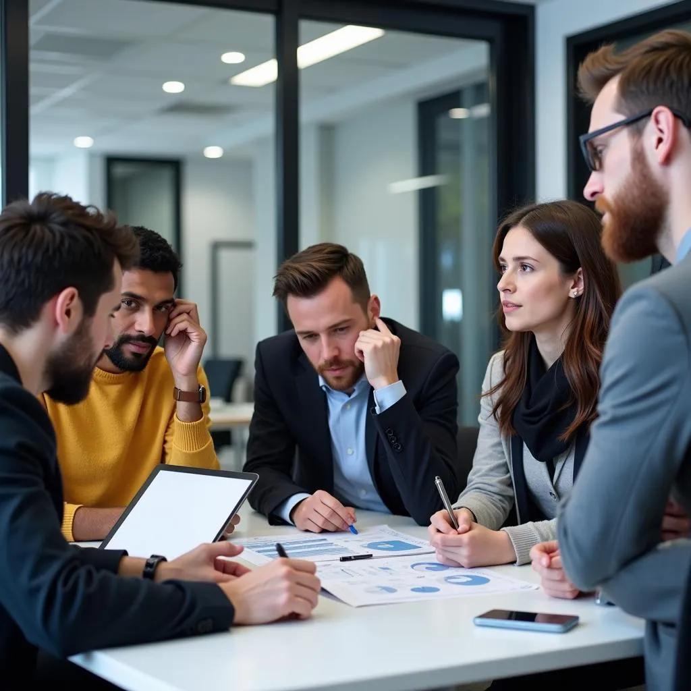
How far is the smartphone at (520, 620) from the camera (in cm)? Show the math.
Edge pixels: (474, 617), (577, 625)
Real size across the view ≈ 15.6 cm
Apparent size = √((577 − 474)² + (625 − 617)²) = 103 px
Focal length ≈ 1000 px
Depth = focal length × real size / apparent size = 1000 × 15.6 / 103 = 151.5 cm
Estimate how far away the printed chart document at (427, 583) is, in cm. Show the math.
Edge pixels: (328, 593), (522, 580)
Real size across the view ≈ 35.1 cm
Apparent size = √((522 − 328)² + (593 − 580)²) = 194 px
Depth = focal length × real size / apparent size = 1000 × 35.1 / 194 = 180.9 cm
